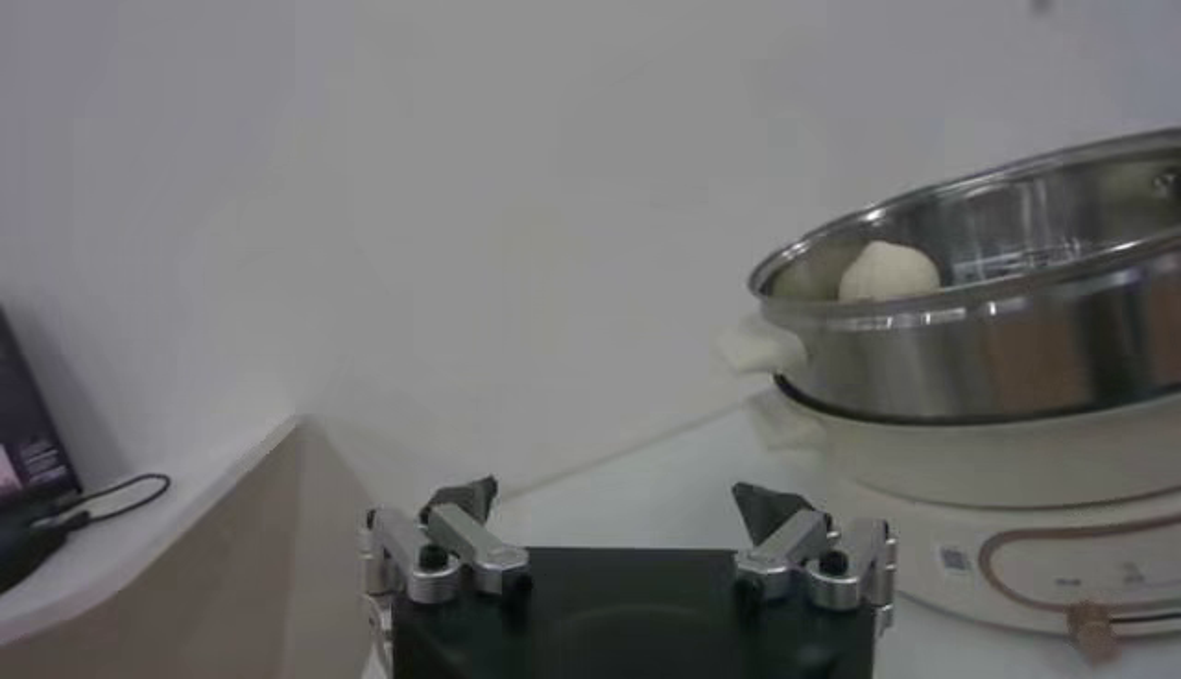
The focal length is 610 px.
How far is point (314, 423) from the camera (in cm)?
73.9
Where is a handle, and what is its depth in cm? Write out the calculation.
Pixel: (761, 347)
Opposite edges: (716, 345), (801, 341)
Size in pixels = sqrt((801 - 716)**2 + (345 - 341)**2) = 85 px
Actual size ~ 5.9 cm
Distance from the camera = focal length * actual size / size in pixels = 610 * 5.9 / 85 = 42.3 cm
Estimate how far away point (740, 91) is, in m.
0.673
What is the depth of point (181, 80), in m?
0.639
